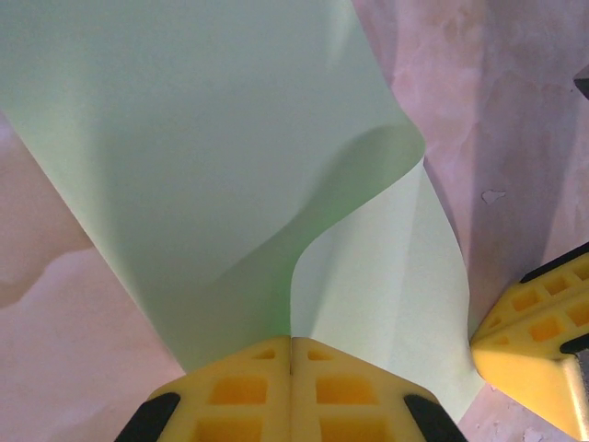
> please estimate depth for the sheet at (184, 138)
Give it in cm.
roughly 8.8 cm
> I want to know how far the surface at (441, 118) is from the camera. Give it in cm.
roughly 13.3 cm
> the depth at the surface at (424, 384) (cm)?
roughly 13.1 cm
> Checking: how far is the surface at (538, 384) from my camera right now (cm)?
roughly 11.7 cm
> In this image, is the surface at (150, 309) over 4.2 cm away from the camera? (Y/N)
Y
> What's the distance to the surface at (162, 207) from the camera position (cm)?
roughly 8.5 cm
